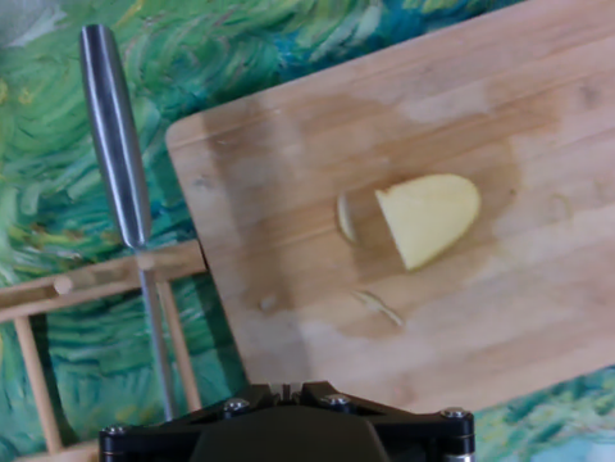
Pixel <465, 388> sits 0.371 meters from the camera.
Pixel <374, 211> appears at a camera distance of 0.370 meters.
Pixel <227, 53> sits 0.382 meters from the camera.
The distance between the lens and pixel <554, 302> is 0.372 meters.
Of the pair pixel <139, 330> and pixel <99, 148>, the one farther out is pixel <139, 330>.
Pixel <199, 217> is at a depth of 0.368 meters.
